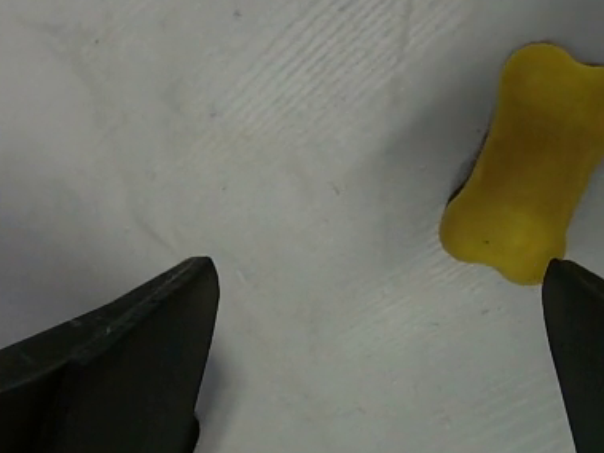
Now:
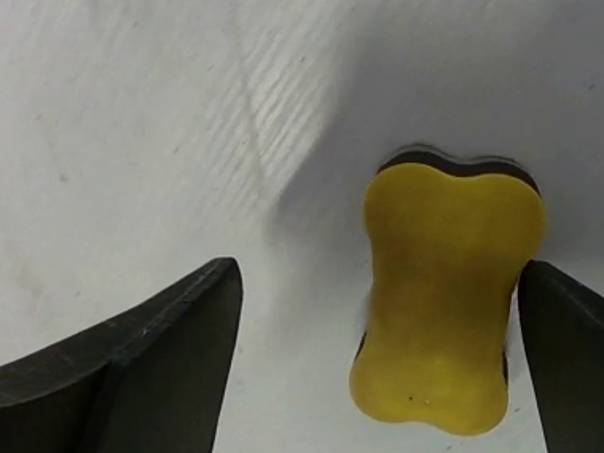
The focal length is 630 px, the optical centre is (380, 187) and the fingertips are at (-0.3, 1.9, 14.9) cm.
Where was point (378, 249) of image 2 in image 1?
[500, 109]
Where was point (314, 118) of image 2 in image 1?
[463, 6]
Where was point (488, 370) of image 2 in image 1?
[556, 231]
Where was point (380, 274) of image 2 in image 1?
[496, 131]
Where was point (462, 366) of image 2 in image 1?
[537, 222]
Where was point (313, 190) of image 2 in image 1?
[444, 65]
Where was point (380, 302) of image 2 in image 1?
[488, 154]
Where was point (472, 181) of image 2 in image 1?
[591, 69]
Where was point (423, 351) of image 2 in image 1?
[509, 204]
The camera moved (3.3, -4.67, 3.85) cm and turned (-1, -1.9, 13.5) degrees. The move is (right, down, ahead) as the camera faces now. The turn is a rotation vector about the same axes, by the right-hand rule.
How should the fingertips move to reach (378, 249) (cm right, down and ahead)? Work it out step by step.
Match in image 1: (500, 109)
Lens distortion: small
Corrected for the turn = (500, 109) rotated by (1, 1.9, -13.5) degrees = (499, 69)
Shift in y = 69 − 249 = -180 px
Pixels from centre = 69 − 187 = -118 px
Depth = (focal length × move down − pixels from centre × move ahead) / shift = (630 × (-4.67) − (-118) × 3.85) / (-180) = (-2942.1 − (-454.3)) / (-180) = -2487.8 / (-180) = 13.8 cm
Right of the camera = (x − centre x) × depth / focal length = (378 − 380) × 13.8 / 630 = 0.0 cm
Down from the camera = (y − centre y) × depth / focal length = (249 − 187) × 13.8 / 630 = 1.4 cm
From the fingertips = (right, down, depth) − fingertips = (0.0, 1.4, 13.8) − (-0.3, 1.9, 14.9) = (0.3, -0.5, -1.1) cm
Between the fingers? maybe
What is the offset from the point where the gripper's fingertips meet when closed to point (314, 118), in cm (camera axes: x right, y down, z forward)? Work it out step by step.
Match in image 1: (463, 6)
Lens distortion: small
Corrected for the turn = (463, 6) rotated by (1, 1.9, -13.5) degrees = (438, -24)
Shift in y = -24 − 118 = -142 px
Pixels from centre = -24 − 187 = -211 px
Depth = (focal length × move down − pixels from centre × move ahead) / shift = (630 × (-4.67) − (-211) × 3.85) / (-142) = (-2942.1 − (-812.35)) / (-142) = -2129.75 / (-142) = 15.0 cm
Right of the camera = (x − centre x) × depth / focal length = (314 − 380) × 15.0 / 630 = -1.6 cm
Down from the camera = (y − centre y) × depth / focal length = (118 − 187) × 15.0 / 630 = -1.6 cm
From the fingertips = (right, down, depth) − fingertips = (-1.6, -1.6, 15.0) − (-0.3, 1.9, 14.9) = (-1.3, -3.5, 0.1) cm
Between the fingers? no
